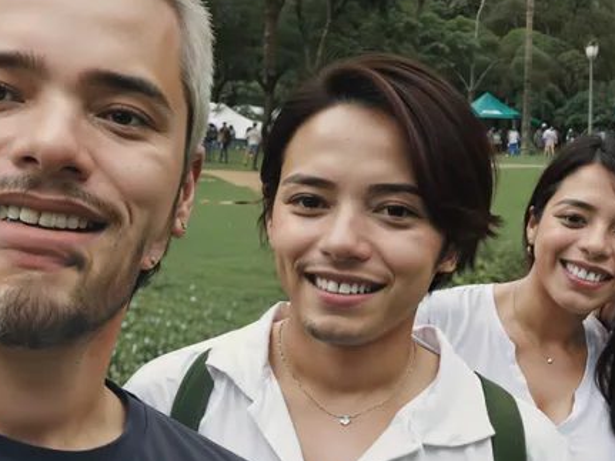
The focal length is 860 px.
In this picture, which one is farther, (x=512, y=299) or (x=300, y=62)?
(x=300, y=62)

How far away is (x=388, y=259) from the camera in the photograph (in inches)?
67.6

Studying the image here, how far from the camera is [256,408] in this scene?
5.70 feet

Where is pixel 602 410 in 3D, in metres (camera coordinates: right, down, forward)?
(0.85, 0.52, 2.48)

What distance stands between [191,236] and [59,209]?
19.6 ft

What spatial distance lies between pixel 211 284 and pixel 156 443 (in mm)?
4578

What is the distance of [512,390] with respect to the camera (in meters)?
2.47

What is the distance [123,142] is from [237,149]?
28505 millimetres

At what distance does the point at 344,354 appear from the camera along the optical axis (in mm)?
1825

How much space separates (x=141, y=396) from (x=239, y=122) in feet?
101

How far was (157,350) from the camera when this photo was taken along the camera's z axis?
472 cm

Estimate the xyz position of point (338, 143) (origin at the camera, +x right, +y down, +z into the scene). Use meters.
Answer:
(0.06, -0.18, 1.77)

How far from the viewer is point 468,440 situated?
1.65 m

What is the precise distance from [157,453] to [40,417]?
191 mm

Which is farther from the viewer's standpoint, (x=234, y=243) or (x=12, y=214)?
(x=234, y=243)

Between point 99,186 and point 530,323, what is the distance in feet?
5.85

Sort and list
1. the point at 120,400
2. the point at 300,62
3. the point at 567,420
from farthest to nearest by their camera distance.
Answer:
the point at 300,62 → the point at 567,420 → the point at 120,400

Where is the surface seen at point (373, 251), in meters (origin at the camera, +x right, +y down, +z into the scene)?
(0.13, 0.04, 1.71)

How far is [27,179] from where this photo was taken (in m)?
1.14

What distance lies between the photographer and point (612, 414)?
8.15 feet

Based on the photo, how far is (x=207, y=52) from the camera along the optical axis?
1484 mm

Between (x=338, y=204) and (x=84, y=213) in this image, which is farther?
(x=338, y=204)

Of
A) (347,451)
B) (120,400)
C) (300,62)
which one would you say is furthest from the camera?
(300,62)
